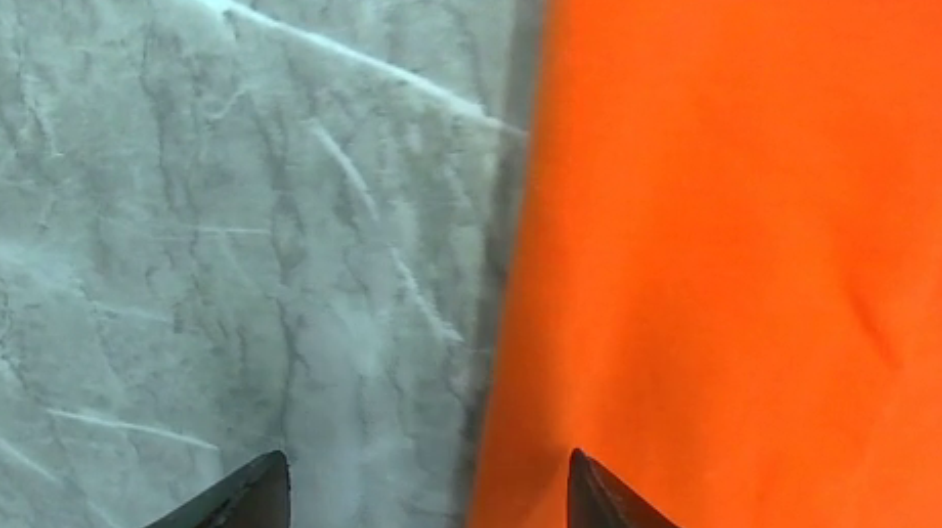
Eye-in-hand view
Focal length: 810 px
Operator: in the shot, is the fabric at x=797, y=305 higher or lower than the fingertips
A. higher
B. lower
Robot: A
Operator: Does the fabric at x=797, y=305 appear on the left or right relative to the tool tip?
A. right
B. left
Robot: A
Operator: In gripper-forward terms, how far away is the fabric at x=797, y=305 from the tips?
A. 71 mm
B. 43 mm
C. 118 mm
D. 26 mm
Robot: D
